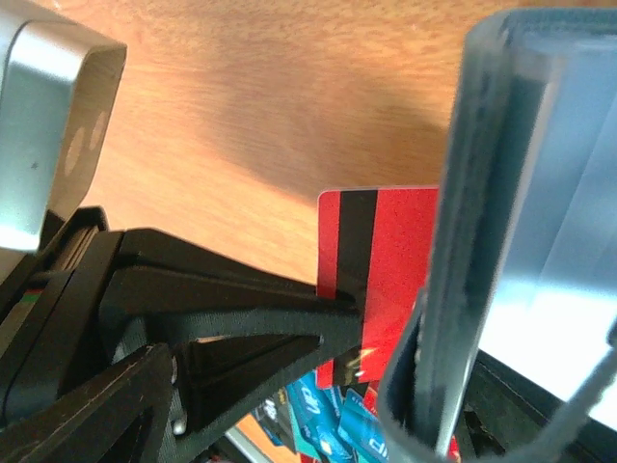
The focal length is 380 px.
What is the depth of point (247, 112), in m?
0.176
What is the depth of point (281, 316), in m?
0.115
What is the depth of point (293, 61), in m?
0.144
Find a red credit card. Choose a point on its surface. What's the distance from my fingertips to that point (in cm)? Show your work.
Where the fingertips would meet: at (308, 363), depth ≈ 9.5 cm
Red credit card: at (376, 231), depth ≈ 12.0 cm
Forward = object depth − fingertip depth = 12.0 − 9.5 = 2.5 cm
Right of the fingertips ≈ 2.2 cm
Down from the fingertips ≈ -3.3 cm
Straight-line distance = √(forward² + right² + down²) = √(2.5² + 2.2² + (-3.3)²) = 4.7 cm
